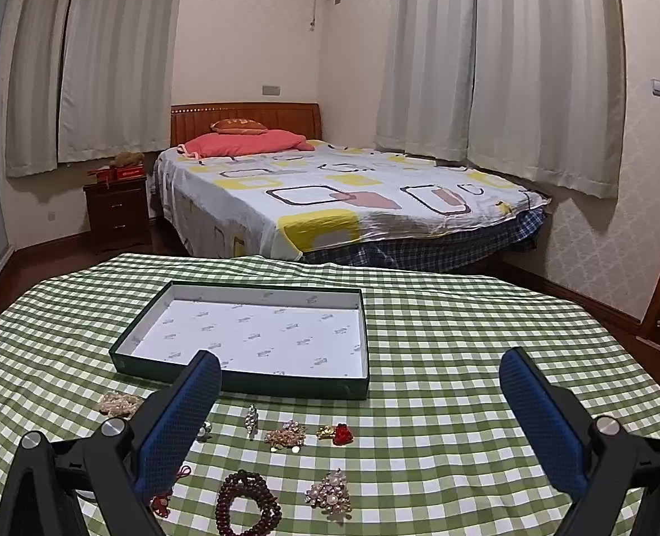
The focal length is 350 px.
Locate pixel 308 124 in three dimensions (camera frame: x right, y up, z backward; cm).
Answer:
(-21.1, 131.3, -296.3)

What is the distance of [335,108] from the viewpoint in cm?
282.2

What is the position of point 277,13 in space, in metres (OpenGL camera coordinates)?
(-0.517, 2.239, -2.408)

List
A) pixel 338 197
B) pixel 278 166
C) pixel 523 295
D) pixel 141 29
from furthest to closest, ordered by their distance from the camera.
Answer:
pixel 141 29 → pixel 278 166 → pixel 338 197 → pixel 523 295

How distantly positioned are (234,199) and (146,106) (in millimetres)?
1835

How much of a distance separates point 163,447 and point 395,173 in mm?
1598

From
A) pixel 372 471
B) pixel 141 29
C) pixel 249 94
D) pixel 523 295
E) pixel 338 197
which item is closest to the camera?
pixel 372 471

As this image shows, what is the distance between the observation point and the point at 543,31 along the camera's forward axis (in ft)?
3.759

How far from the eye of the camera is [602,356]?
40.9cm

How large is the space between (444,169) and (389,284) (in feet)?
4.416

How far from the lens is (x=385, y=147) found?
2.322 meters

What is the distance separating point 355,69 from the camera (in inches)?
97.87

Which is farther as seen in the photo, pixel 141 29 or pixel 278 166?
pixel 141 29

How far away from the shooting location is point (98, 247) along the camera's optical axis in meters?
1.990

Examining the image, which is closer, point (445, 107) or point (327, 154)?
point (445, 107)

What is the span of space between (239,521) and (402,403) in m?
0.224

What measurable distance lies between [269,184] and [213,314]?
2.295 feet

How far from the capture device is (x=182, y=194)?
1.528m

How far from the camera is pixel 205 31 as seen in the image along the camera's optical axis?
2.157 m

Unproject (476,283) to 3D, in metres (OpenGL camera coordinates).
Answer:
(0.311, -0.036, -0.689)

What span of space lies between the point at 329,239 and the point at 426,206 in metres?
0.444

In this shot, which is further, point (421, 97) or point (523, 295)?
point (421, 97)

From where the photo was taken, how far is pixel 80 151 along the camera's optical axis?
1867mm
